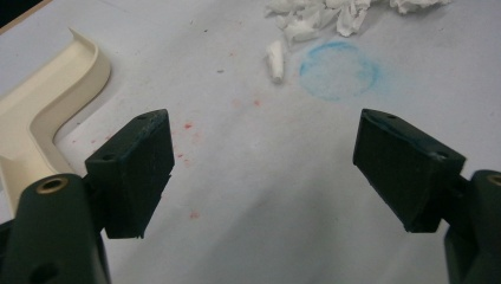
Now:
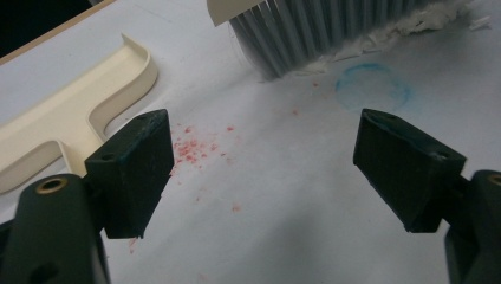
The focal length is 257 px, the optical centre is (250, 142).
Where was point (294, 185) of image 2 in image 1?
[257, 184]
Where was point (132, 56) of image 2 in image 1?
[83, 51]
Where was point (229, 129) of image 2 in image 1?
[187, 127]
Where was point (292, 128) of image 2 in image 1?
[254, 120]
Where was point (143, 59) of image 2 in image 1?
[92, 55]
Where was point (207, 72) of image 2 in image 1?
[163, 65]
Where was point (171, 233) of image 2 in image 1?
[126, 249]
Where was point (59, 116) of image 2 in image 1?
[4, 125]
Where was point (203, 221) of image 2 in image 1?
[160, 233]
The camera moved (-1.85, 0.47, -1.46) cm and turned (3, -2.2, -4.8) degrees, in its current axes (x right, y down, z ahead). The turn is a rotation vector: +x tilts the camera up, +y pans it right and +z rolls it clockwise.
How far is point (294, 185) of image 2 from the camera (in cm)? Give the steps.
In image 1: (257, 184)
Lens distortion: small
Corrected for the turn = (257, 184) rotated by (-3, 2.2, 4.8) degrees = (263, 199)
Shift in x = 263 − 294 = -31 px
Pixels from centre = 263 − 250 = 13 px
Depth = (focal length × move right − pixels from centre × move ahead) ÷ shift = (257 × (-1.85) − 13 × (-1.46)) ÷ (-31) = (-475.45 − (-18.98)) ÷ (-31) = -456.47 ÷ (-31) = 14.7 cm
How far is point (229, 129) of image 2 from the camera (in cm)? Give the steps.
In image 1: (187, 127)
Lens distortion: small
Corrected for the turn = (187, 127) rotated by (-3, 2.2, 4.8) degrees = (198, 136)
Shift in x = 198 − 229 = -31 px
Pixels from centre = 198 − 250 = -52 px
Depth = (focal length × move right − pixels from centre × move ahead) ÷ shift = (257 × (-1.85) − (-52) × (-1.46)) ÷ (-31) = (-475.45 − 75.92) ÷ (-31) = -551.37 ÷ (-31) = 17.8 cm
